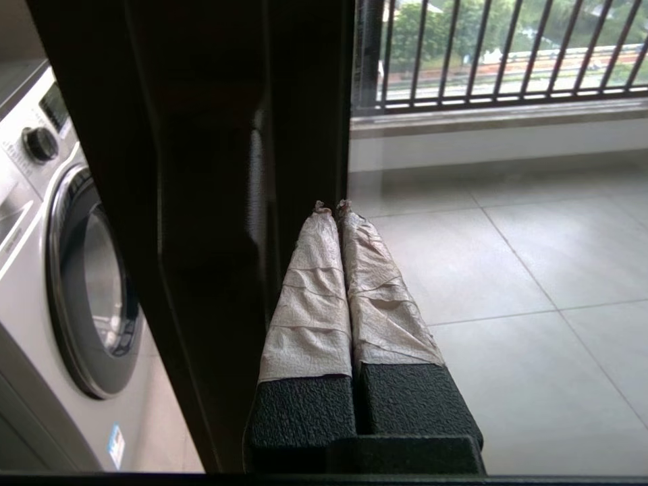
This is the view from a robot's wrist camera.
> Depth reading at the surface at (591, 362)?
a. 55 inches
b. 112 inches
a
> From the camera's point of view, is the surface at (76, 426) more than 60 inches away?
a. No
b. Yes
a
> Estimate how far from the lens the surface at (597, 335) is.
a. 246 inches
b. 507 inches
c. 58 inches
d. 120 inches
c
